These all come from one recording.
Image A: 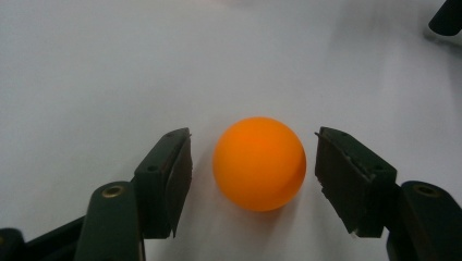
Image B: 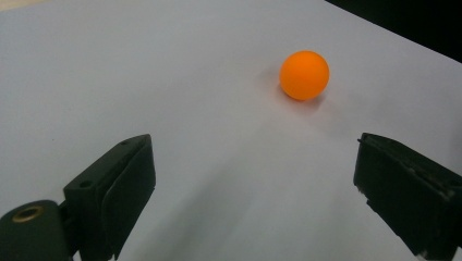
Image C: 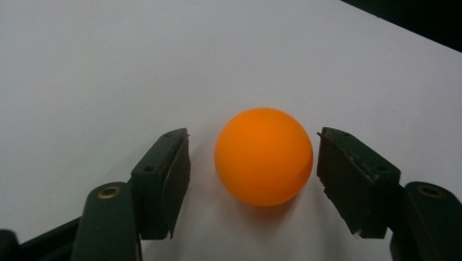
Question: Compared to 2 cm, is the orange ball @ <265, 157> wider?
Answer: yes

